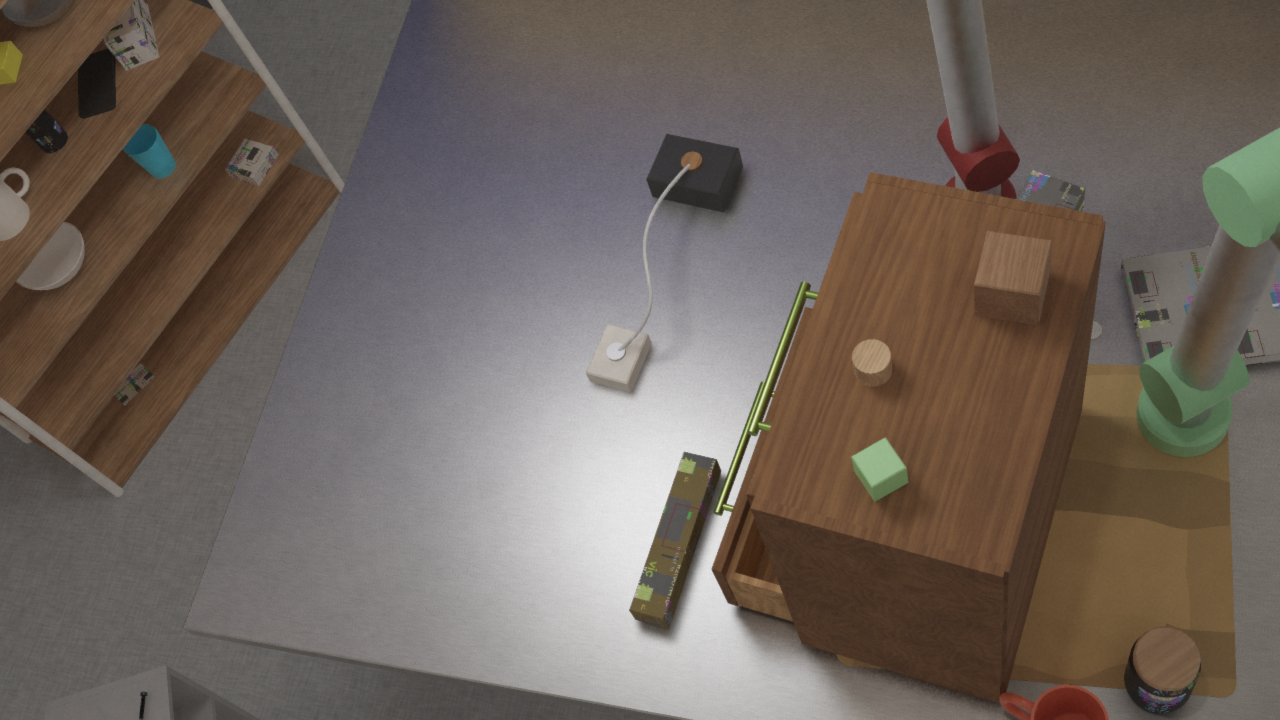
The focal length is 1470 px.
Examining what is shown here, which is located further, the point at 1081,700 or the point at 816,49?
the point at 816,49

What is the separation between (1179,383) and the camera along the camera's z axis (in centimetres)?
153.0

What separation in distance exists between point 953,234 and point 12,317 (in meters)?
2.031

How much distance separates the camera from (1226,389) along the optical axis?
60.65 inches

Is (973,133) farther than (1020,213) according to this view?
Yes

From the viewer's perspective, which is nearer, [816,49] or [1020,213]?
[1020,213]

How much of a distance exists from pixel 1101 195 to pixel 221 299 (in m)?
1.998

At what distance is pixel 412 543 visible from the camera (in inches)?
70.43

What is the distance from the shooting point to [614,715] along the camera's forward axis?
101.74 inches

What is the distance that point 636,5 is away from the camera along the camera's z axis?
2110 millimetres

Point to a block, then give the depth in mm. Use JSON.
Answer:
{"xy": [1012, 278], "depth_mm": 1269}

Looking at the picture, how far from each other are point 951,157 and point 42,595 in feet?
6.881

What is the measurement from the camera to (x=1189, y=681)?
4.721 ft

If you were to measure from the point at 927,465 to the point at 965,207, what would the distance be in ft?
0.865

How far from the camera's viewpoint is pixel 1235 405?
65.19 inches

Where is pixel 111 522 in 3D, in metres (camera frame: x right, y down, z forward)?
(-1.069, 0.329, 2.982)

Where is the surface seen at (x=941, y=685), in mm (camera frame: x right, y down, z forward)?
(322, 348, 1577)

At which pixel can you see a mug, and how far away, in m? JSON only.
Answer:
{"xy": [1057, 705], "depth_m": 1.527}

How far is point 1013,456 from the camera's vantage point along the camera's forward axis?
4.115 feet
